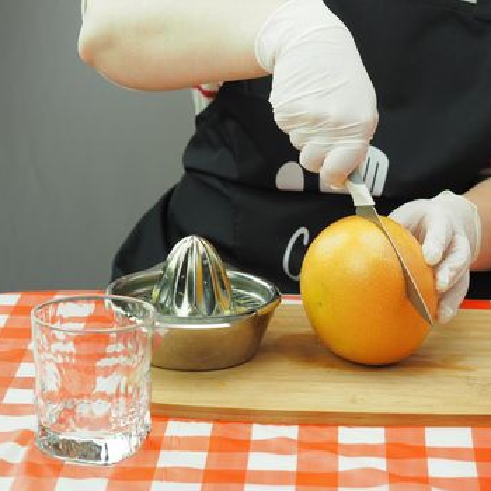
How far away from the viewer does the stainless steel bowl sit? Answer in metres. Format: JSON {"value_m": 1.32}
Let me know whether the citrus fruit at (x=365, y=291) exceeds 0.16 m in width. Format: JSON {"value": false}
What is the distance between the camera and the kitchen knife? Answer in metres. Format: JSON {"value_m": 1.37}
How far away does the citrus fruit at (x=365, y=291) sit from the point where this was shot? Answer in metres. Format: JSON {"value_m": 1.34}
